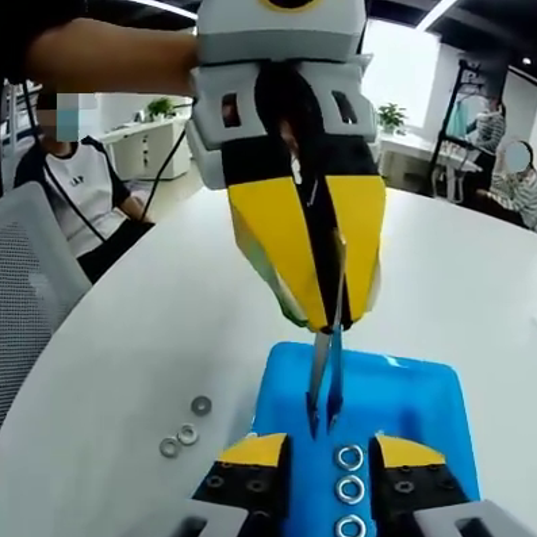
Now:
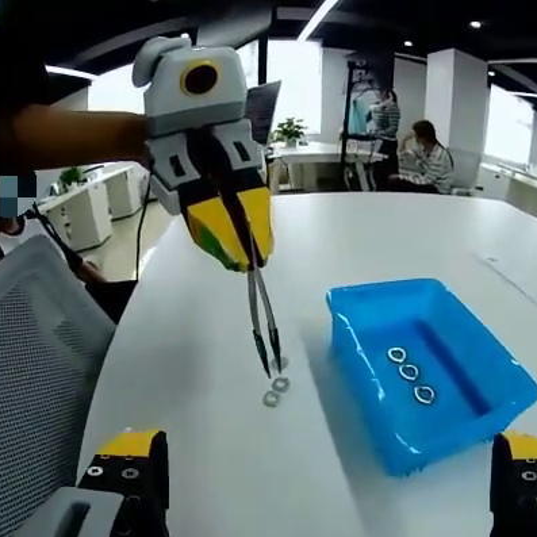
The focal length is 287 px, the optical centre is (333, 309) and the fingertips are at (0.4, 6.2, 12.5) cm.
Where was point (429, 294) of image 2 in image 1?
[435, 384]
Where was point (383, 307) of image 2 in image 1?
[377, 385]
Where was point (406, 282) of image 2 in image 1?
[418, 363]
